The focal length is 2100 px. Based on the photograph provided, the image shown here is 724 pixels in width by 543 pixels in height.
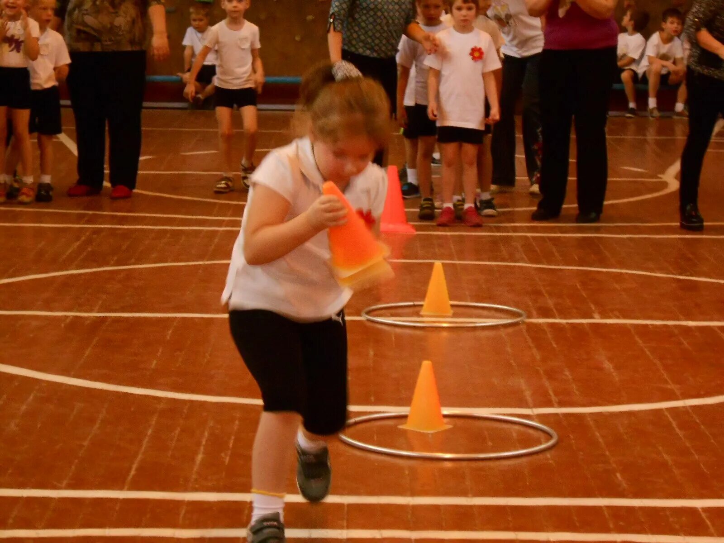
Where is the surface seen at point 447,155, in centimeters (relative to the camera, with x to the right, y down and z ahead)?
(63, -85, 1548)

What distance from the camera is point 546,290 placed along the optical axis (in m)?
12.5

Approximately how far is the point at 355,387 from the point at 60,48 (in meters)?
8.82

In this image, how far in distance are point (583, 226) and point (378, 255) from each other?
33.1ft

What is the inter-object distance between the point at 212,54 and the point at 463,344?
67.3 ft

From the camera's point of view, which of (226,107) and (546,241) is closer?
(546,241)

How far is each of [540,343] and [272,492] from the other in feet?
14.4

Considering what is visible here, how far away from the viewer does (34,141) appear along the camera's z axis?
77.7 ft

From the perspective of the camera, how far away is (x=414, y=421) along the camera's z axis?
834 centimetres

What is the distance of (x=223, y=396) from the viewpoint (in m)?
8.85

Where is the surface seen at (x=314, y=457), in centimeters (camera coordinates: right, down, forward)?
(-16, 61, 689)

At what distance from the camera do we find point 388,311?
38.1 ft

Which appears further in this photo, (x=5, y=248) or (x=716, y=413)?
(x=5, y=248)

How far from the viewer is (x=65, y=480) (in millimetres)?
7196

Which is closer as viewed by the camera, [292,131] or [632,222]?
[292,131]

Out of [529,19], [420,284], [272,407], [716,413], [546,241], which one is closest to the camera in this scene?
[272,407]

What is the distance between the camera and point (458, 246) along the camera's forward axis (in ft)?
48.1

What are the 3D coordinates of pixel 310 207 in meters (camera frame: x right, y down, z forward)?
(-0.14, -0.17, 5.76)

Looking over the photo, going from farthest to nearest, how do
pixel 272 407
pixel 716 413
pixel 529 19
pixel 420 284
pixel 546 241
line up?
pixel 529 19
pixel 546 241
pixel 420 284
pixel 716 413
pixel 272 407

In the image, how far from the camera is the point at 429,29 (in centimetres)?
1652

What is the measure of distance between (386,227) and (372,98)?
9516 millimetres

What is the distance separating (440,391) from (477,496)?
2135 mm

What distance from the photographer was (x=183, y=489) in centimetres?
708
